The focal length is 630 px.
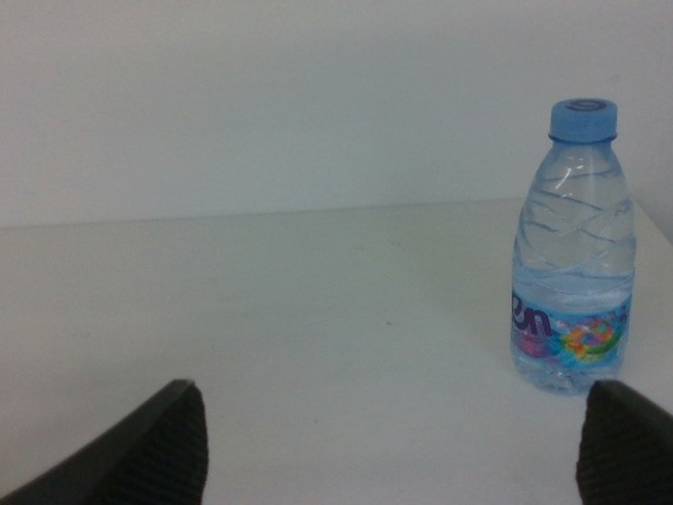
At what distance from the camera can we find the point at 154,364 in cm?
44.7

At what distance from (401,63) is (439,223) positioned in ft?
0.51

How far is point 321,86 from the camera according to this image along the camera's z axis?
1.963 feet

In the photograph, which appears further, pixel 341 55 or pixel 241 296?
pixel 341 55

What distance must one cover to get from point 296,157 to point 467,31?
0.660 ft

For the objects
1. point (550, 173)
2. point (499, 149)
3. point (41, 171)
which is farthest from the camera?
point (41, 171)

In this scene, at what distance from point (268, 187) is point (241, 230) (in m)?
0.05

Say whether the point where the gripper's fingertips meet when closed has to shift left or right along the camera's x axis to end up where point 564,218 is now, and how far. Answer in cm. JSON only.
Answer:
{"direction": "right", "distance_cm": 10.9}

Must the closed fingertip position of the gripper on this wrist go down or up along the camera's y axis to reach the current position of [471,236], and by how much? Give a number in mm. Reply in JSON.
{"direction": "up", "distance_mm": 46}

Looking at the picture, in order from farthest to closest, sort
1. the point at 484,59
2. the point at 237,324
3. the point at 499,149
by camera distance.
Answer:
the point at 499,149
the point at 484,59
the point at 237,324

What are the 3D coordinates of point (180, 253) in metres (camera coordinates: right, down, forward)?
(-0.147, 0.001, 0.605)

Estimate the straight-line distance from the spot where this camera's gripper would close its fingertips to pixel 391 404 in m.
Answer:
0.28

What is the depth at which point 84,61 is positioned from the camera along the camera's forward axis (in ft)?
1.99

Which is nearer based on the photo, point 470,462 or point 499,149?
point 470,462

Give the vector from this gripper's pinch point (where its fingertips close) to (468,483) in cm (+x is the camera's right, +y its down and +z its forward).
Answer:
(5.7, 8.8, 20.9)

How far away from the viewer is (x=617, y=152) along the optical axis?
0.60 m

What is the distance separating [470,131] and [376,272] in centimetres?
18.0

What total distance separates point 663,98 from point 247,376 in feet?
1.46

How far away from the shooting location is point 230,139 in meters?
0.63

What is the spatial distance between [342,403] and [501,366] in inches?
4.16

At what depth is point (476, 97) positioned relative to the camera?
59.2 cm

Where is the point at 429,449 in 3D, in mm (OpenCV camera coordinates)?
(52, 109, 351)

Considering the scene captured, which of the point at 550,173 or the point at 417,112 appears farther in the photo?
the point at 417,112

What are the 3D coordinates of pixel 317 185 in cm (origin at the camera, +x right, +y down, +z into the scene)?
(-1.9, -6.8, 65.0)

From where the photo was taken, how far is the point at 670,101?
0.57m

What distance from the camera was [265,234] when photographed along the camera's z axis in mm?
623

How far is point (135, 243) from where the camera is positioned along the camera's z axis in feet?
2.08
